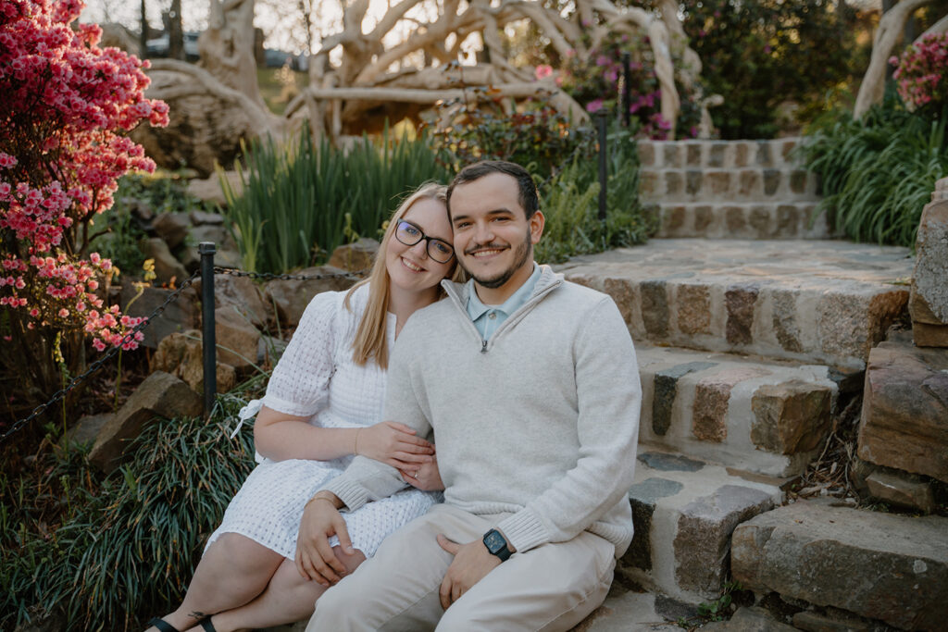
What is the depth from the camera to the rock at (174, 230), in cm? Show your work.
Opposite edges: (152, 225), (192, 225)
Physical span across the line of sight ≈ 27.7 cm
Apparent span = 192 - 152 = 40 px
Focal length ≈ 720 px
Distance = focal length * physical span / apparent span = 720 * 27.7 / 40 = 498.6 cm
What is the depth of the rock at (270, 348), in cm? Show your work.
Opposite edges: (275, 337), (266, 364)
Physical span across the line of sight ≈ 13.1 cm
Apparent span = sqrt((275 - 266)^2 + (364 - 337)^2) = 28 px
Distance = focal length * physical span / apparent span = 720 * 13.1 / 28 = 336.9 cm
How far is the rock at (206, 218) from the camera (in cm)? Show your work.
Opposite edges: (190, 218), (223, 218)
Physical span across the line of sight ≈ 26.1 cm
Apparent span = 223 - 190 = 33 px
Distance = focal length * physical span / apparent span = 720 * 26.1 / 33 = 569.5 cm
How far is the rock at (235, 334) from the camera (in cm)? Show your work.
Opposite edges: (233, 306), (234, 367)
Physical span across the line of sight ≈ 28.0 cm
Apparent span = sqrt((234 - 233)^2 + (367 - 306)^2) = 61 px
Distance = focal length * physical span / apparent span = 720 * 28.0 / 61 = 330.5 cm
